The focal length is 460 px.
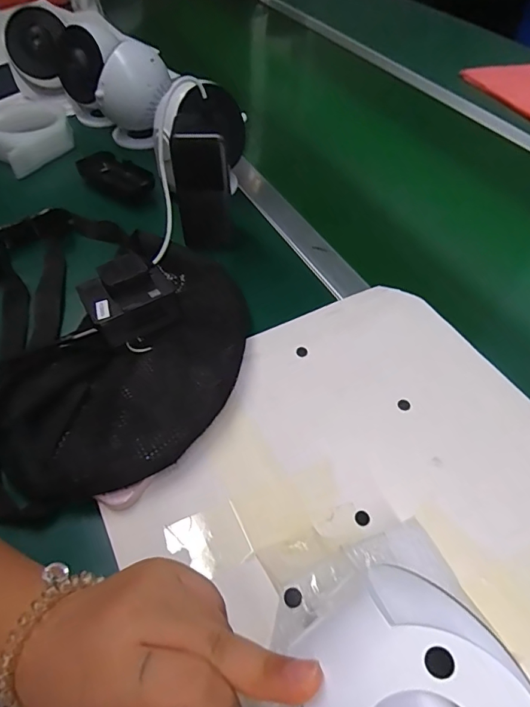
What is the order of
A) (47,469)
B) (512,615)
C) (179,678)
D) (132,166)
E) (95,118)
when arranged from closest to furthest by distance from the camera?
(179,678), (512,615), (47,469), (132,166), (95,118)

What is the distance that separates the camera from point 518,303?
1231 mm

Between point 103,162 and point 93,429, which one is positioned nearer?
point 93,429

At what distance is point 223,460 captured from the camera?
353 mm

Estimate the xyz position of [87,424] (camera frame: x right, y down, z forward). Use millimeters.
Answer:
(-142, 57, 366)

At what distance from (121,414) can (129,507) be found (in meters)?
0.077

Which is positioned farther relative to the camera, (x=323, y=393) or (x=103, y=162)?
(x=103, y=162)

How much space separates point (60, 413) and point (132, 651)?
241 mm

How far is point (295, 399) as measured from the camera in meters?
0.394

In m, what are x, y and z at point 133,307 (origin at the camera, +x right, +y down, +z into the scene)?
(-0.117, -0.041, 0.404)

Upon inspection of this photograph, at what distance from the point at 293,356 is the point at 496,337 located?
3.511 ft

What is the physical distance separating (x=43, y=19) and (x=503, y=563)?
0.911m

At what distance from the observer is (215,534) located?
12.52 inches

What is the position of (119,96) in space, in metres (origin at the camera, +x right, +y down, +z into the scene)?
(-0.198, -0.351, 0.620)

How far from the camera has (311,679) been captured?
0.164 m

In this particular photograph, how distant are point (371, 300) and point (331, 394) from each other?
124mm

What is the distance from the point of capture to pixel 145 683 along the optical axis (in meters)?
0.163

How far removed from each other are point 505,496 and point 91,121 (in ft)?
2.485

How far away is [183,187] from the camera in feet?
1.503

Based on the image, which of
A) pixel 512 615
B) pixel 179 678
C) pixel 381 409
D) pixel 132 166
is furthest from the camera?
pixel 132 166

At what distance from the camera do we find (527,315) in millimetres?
1214

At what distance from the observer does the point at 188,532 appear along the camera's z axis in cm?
32.0

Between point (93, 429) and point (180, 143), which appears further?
point (180, 143)
